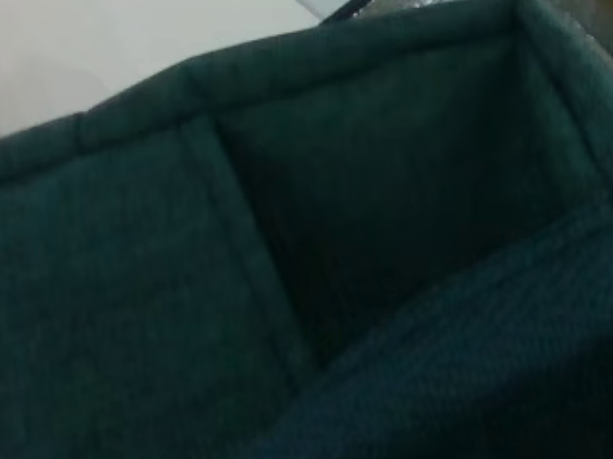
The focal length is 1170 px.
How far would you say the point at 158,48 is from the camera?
50.3cm

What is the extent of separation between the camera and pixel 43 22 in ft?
1.347

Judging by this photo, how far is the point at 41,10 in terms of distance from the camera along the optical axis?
16.26 inches

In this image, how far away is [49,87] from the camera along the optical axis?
396 mm

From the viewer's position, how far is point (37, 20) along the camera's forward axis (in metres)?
0.406

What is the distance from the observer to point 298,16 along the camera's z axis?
0.739m
